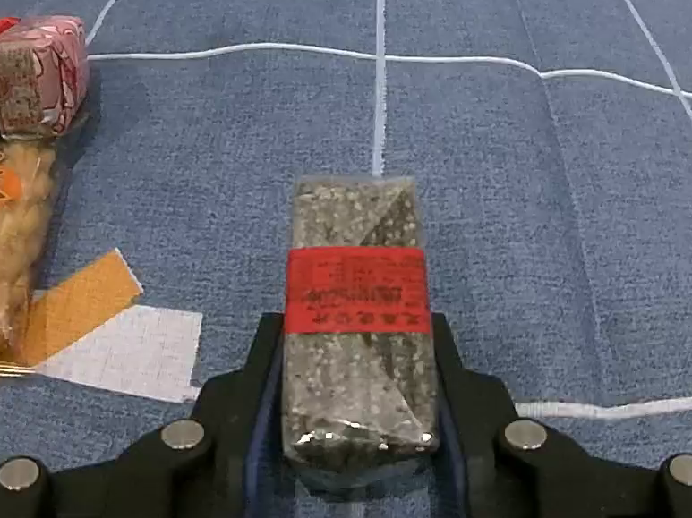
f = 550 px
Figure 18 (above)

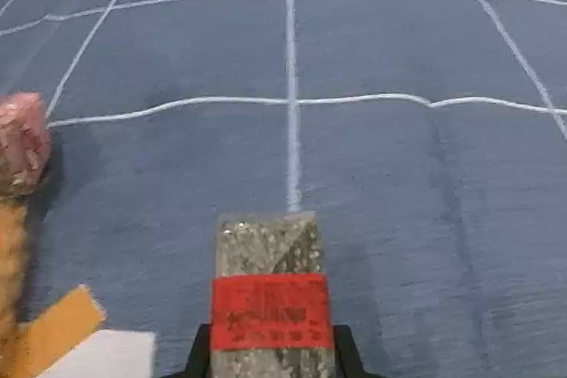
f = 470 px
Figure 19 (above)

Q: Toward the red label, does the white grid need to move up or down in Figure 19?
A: Down.
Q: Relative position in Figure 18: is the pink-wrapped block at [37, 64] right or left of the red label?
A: Left.
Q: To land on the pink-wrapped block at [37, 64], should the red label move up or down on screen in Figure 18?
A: Up.
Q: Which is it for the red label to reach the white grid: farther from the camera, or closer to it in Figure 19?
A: Farther.
